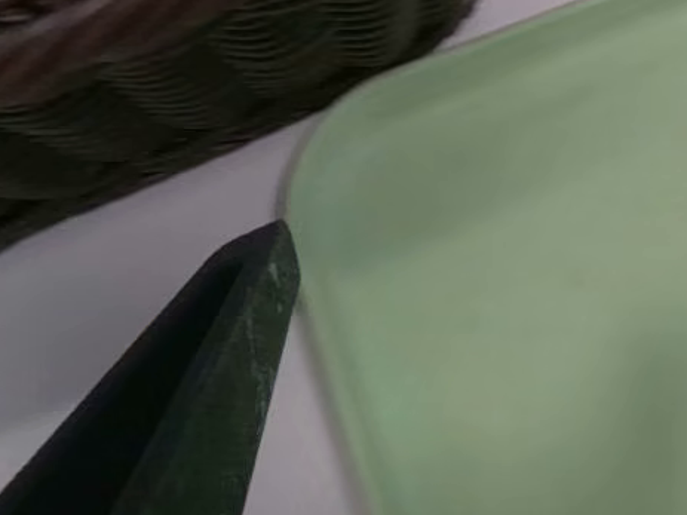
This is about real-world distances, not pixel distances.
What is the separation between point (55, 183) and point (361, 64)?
74mm

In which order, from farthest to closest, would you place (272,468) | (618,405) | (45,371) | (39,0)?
(45,371) → (272,468) → (618,405) → (39,0)

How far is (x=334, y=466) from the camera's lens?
222 mm

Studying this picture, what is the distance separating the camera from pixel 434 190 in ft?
0.774

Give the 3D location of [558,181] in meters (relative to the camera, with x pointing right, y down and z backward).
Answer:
(0.052, -0.018, -0.227)

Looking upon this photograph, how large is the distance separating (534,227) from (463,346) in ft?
0.108

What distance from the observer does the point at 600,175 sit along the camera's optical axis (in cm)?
22.4

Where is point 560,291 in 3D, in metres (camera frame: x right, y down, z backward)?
(0.050, 0.008, -0.217)

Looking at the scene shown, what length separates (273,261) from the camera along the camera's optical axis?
0.121 metres

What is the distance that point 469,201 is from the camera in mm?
232

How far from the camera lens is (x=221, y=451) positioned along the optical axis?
0.101m

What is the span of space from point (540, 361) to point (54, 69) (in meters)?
0.114

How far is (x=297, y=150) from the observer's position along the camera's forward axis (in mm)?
255

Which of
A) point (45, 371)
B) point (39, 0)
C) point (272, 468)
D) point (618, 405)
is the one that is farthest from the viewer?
point (45, 371)

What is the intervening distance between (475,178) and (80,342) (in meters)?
0.104

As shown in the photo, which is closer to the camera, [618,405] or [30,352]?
[618,405]

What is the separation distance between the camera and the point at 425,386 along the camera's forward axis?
0.219m

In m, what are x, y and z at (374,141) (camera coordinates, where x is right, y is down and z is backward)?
(0.009, -0.028, -0.241)

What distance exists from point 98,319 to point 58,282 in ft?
0.053

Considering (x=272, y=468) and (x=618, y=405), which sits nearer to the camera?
(x=618, y=405)

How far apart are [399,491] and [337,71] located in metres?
0.099

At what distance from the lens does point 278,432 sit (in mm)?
229
